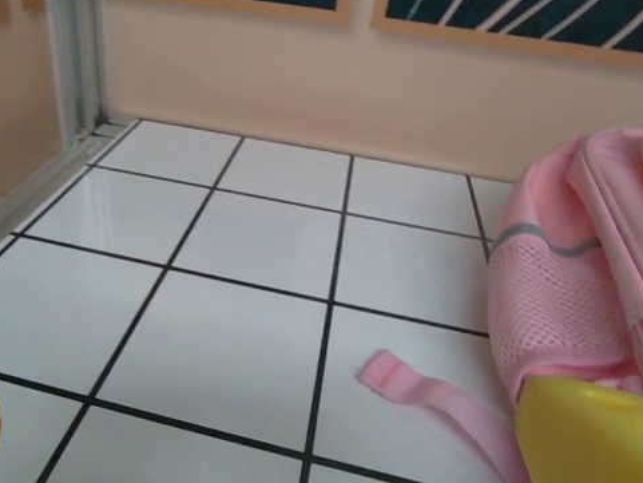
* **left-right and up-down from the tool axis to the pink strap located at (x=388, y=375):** 0.07 m to the right, 0.12 m down
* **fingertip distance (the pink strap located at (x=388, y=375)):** 0.19 m
